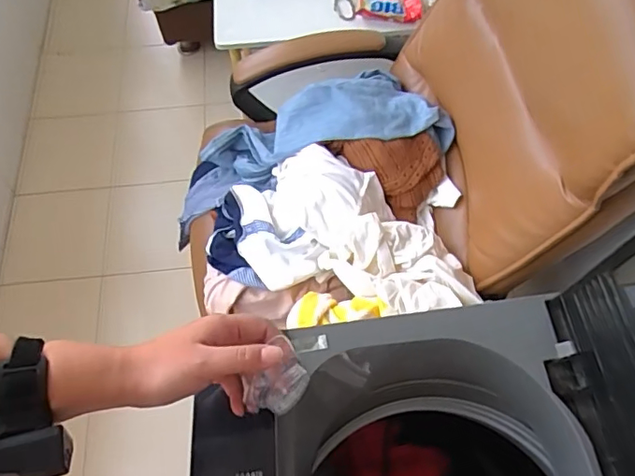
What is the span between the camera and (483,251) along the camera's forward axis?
811mm

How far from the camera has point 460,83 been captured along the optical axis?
3.324 feet

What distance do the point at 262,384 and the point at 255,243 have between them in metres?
0.477

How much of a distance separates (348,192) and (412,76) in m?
0.348

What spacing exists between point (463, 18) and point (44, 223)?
134.4 centimetres

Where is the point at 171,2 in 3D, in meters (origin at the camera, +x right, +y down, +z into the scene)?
(-0.480, -0.781, 1.715)

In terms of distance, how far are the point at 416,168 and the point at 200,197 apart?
0.461m

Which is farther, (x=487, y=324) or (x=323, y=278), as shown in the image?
(x=323, y=278)

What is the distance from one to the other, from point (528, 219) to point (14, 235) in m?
1.488

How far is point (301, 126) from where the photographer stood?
0.929 meters

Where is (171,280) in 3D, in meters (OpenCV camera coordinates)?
(-0.407, 0.113, 1.499)

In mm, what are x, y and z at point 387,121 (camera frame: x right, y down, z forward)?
(122, -205, 921)

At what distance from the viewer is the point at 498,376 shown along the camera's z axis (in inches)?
24.03

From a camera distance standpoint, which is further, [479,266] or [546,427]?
[479,266]

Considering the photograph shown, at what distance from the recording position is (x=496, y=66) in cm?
94.2

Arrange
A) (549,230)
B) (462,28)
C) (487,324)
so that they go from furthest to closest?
(462,28) → (549,230) → (487,324)

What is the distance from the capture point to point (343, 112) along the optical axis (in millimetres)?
921

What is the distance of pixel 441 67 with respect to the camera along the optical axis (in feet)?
3.350

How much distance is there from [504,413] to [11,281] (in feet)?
4.520

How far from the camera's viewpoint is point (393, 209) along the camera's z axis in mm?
907

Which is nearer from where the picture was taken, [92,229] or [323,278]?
[323,278]

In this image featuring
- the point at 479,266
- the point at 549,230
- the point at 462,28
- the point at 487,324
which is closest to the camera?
the point at 487,324

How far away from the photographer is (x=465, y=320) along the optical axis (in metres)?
0.572
